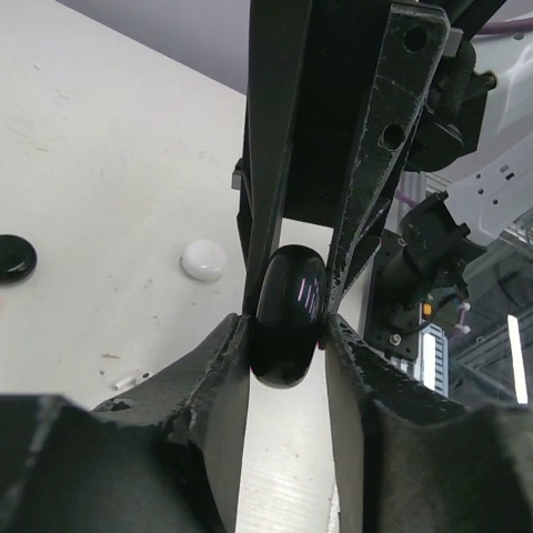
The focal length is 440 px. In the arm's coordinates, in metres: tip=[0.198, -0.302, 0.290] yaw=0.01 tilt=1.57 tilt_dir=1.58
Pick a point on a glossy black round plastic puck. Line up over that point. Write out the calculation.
Glossy black round plastic puck: at (3, 260)
Where the gripper would land: (168, 493)
Error right in the picture ≈ -0.181 m
Error up in the picture ≈ 0.167 m
Picture right, in the arm's axes = (cos(yaw), sin(yaw)) = (cos(0.01), sin(0.01)) = (1.000, 0.010)
Picture up, in the arm's axes = (-sin(yaw), cos(yaw)) = (-0.010, 1.000)
Move = error right * picture right + error up * picture up = -0.181 * (1.000, 0.010) + 0.167 * (-0.010, 1.000) = (-0.183, 0.165) m
New position = tip + move = (0.198, -0.302) + (-0.183, 0.165) = (0.015, -0.137) m
Length of the move = sqrt((-0.183)^2 + 0.165^2) = 0.246 m
Lined up before the move (within 0.02 m)? 0.246 >= 0.02, so no
